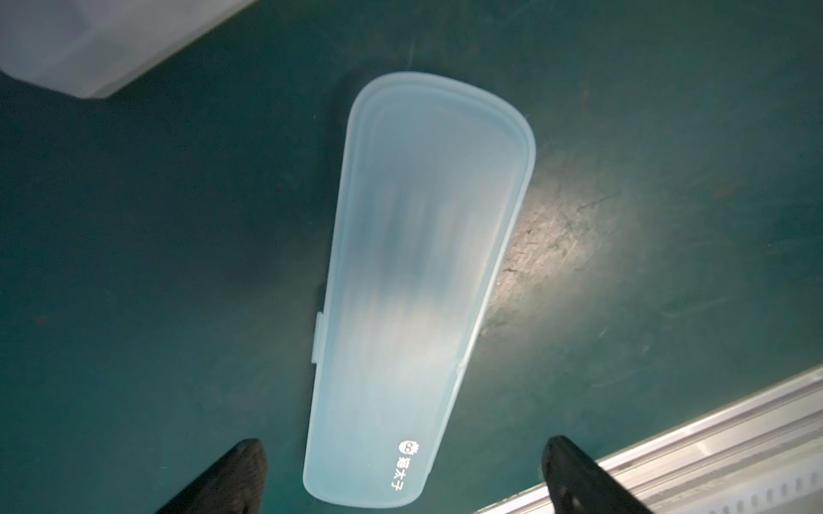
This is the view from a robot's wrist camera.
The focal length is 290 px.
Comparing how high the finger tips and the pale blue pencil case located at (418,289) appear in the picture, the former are lower.
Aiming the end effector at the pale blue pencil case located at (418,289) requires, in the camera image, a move up.
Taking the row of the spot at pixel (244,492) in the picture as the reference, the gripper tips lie above it.
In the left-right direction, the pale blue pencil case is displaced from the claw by 0.005m right.
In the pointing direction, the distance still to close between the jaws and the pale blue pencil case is 0.055m.
